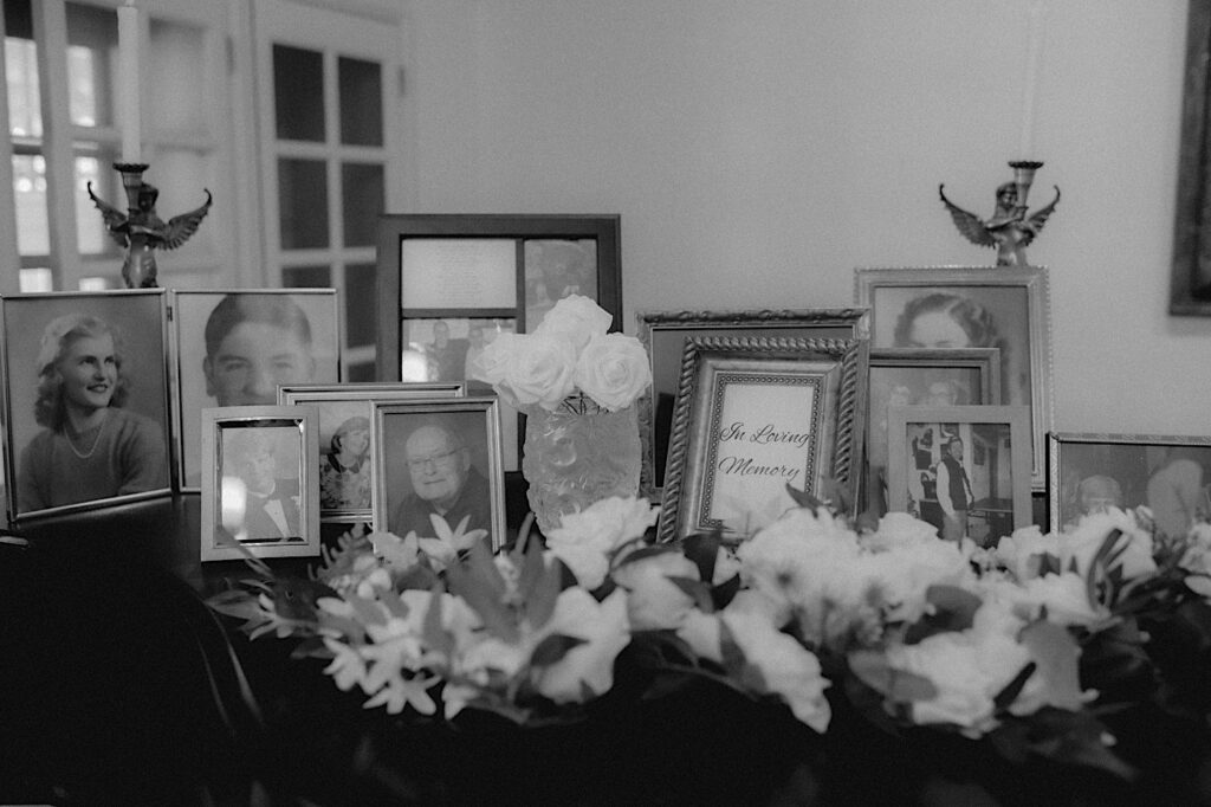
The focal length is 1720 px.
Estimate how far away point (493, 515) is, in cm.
172.8
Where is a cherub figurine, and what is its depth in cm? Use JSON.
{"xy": [147, 233], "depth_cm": 199.6}
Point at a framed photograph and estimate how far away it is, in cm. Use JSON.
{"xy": [484, 289], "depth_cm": 205.2}
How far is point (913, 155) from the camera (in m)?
2.670
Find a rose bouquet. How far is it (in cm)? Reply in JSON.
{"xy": [567, 361], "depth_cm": 169.2}
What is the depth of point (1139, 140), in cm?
244.6
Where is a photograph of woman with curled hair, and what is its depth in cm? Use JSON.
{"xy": [86, 421], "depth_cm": 188.7}
